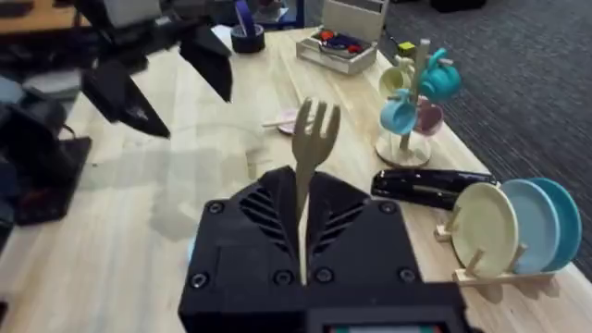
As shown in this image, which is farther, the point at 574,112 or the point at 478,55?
the point at 478,55

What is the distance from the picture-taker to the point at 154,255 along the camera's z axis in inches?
18.56

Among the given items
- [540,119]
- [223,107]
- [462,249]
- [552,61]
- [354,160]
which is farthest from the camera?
[552,61]

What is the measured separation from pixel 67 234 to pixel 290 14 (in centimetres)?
223.7

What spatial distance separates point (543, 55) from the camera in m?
2.678

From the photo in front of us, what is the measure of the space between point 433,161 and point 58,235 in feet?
2.009

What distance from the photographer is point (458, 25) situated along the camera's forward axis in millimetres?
3168

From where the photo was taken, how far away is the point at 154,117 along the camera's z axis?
37.8 centimetres

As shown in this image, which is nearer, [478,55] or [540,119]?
[540,119]

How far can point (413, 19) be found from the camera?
10.801 feet

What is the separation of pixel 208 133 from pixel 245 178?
15.8 centimetres

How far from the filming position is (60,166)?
54.7cm

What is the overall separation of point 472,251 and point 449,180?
4.16 inches

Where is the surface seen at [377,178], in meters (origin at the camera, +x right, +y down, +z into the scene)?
(0.123, 0.026, 0.537)

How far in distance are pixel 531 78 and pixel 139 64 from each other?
279.0 centimetres

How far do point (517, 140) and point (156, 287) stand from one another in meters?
2.095

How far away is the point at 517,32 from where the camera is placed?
118.24 inches

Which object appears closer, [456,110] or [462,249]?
[462,249]

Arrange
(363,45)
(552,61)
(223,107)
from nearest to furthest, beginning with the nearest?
(223,107), (363,45), (552,61)

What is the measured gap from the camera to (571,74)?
2448mm

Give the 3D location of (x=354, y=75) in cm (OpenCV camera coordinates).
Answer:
(13.5, -21.3, 83.6)

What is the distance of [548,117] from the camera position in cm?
207.5

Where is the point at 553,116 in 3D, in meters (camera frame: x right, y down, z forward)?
(1.569, -0.282, 2.089)
